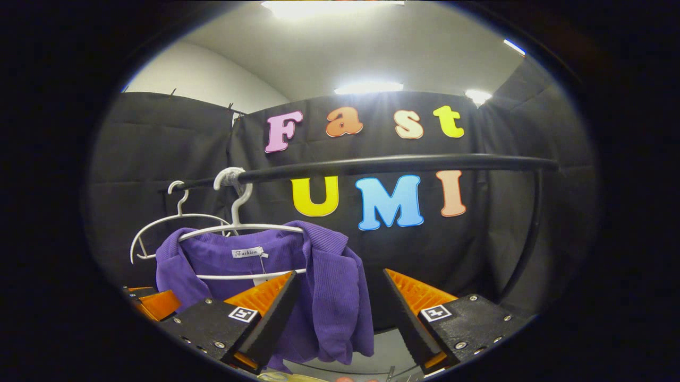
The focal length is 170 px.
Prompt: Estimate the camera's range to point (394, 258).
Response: 34.8 in

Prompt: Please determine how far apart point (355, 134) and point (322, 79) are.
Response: 91.6 in

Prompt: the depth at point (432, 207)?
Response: 33.3 in

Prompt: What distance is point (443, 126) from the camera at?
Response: 33.4 in

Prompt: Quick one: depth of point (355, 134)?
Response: 38.0 in

